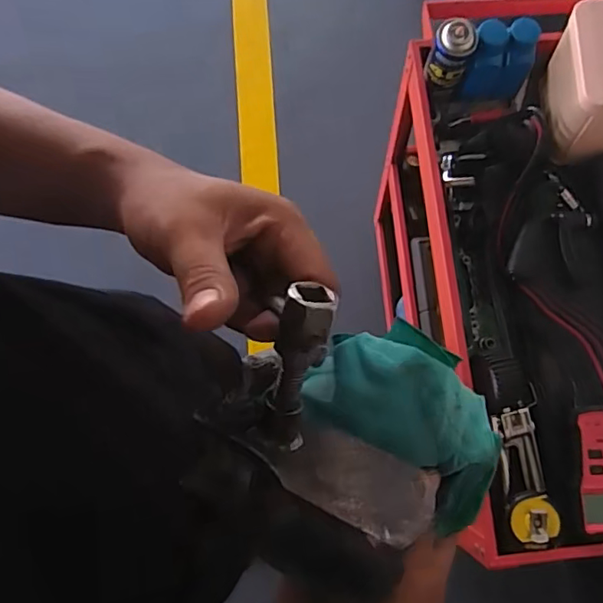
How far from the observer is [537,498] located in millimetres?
625

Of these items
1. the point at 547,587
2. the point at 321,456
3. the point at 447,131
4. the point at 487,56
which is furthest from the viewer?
the point at 547,587

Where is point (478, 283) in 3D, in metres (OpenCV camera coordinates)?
(0.238, -0.025, 0.725)

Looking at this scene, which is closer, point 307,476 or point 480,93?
point 307,476

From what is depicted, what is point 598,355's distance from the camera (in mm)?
649

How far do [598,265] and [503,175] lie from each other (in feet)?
0.552

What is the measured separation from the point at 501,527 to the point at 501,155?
465 mm

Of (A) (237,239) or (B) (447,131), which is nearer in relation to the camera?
(A) (237,239)

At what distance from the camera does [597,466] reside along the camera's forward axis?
2.014 feet

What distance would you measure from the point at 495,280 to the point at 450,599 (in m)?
0.860

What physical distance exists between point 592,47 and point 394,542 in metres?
0.677

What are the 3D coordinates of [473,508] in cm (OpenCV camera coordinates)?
(9.3, 11.2, 29.4)

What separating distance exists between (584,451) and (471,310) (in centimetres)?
21.5

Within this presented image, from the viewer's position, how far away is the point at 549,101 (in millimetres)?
739

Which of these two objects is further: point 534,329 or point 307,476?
point 534,329

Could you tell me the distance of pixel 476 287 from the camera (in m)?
0.728

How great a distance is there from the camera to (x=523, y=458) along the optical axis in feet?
2.145

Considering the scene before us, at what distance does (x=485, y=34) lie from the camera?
2.219 ft

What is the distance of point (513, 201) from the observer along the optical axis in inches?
27.62

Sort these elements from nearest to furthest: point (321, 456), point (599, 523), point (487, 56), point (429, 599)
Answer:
point (321, 456) < point (429, 599) < point (599, 523) < point (487, 56)

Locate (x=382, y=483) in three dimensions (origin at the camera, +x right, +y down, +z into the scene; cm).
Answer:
(3.6, 8.0, 24.2)

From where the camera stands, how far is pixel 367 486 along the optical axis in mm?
240

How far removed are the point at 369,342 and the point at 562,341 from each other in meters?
0.479
